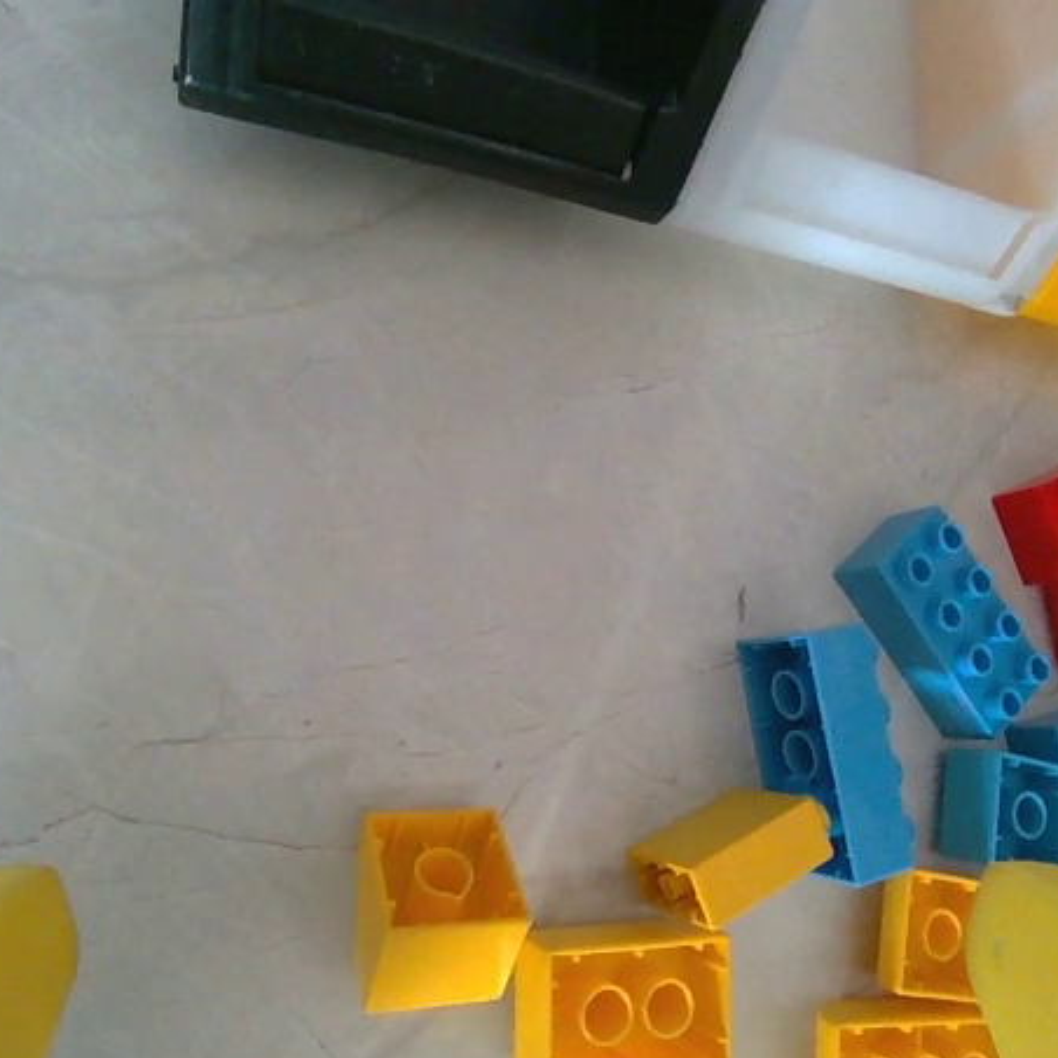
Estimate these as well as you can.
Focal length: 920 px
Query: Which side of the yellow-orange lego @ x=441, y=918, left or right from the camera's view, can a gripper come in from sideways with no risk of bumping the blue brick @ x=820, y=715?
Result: left
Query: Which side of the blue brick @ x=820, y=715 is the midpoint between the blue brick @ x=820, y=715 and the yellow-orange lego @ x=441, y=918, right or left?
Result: left
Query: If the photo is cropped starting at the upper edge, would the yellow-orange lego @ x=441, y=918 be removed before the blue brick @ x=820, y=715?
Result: no
